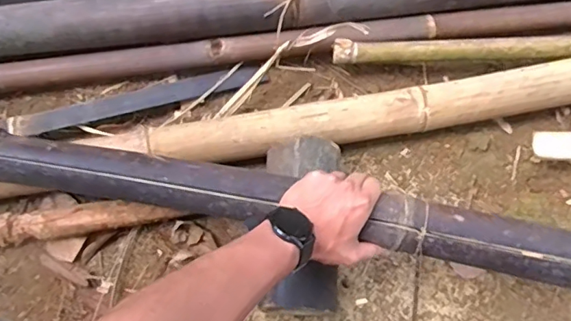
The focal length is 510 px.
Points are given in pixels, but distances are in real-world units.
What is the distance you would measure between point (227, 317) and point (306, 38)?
0.461 meters

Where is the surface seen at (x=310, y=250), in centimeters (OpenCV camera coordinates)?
(2.4, 9.0, 51.9)

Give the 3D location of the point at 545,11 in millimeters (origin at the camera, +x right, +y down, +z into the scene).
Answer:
(398, -230, 787)

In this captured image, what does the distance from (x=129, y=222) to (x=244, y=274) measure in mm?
306

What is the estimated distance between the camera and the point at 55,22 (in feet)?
2.332

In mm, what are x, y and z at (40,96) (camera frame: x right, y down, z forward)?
(-391, -103, 784)

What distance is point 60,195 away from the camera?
2.364 ft

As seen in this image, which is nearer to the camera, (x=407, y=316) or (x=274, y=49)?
(x=407, y=316)

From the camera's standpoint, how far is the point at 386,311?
2.255 ft

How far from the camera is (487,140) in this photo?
2.494 ft

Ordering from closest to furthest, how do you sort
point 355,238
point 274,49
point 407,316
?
1. point 355,238
2. point 407,316
3. point 274,49

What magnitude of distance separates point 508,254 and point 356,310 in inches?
8.45

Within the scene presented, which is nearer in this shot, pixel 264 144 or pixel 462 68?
pixel 264 144

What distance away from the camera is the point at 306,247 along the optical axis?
507 millimetres

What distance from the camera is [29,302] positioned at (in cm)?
68.0

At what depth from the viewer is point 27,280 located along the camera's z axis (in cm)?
68.7

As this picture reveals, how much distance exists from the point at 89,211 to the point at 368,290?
39.0 centimetres

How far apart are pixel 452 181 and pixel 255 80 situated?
0.323 metres

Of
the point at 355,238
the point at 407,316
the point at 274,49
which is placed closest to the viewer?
the point at 355,238

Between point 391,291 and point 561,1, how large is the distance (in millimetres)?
512

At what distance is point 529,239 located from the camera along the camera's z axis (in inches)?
21.89

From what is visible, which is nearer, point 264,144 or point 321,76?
point 264,144

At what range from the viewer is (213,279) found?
1.372 feet
